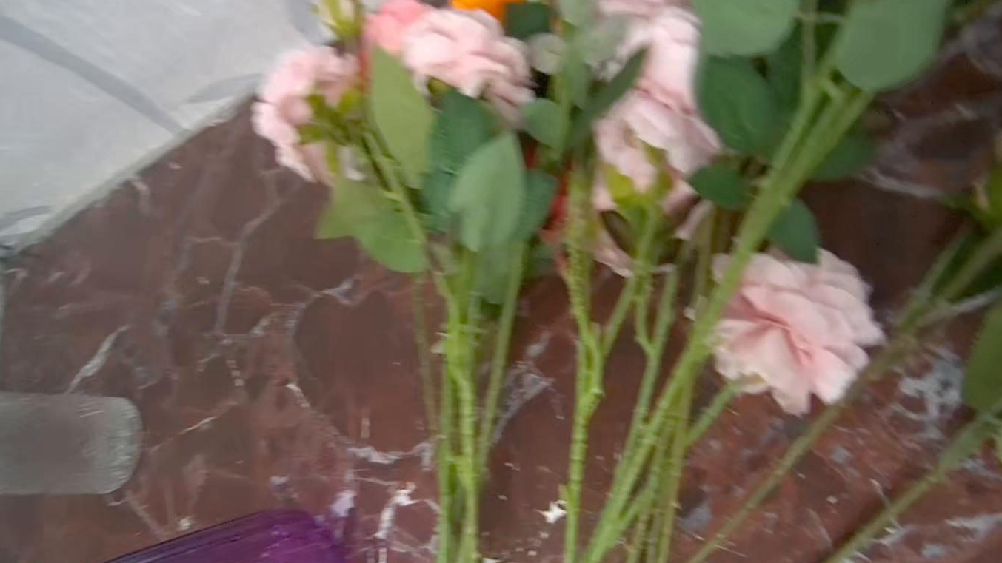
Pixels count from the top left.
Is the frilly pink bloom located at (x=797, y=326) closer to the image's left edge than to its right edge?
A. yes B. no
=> B
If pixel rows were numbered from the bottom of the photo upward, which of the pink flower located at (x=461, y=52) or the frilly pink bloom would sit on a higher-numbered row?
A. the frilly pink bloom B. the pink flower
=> B
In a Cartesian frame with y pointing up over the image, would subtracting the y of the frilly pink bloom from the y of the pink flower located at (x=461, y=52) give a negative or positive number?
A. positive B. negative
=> A
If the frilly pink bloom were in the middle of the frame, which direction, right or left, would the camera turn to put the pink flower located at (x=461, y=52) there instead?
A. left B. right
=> A
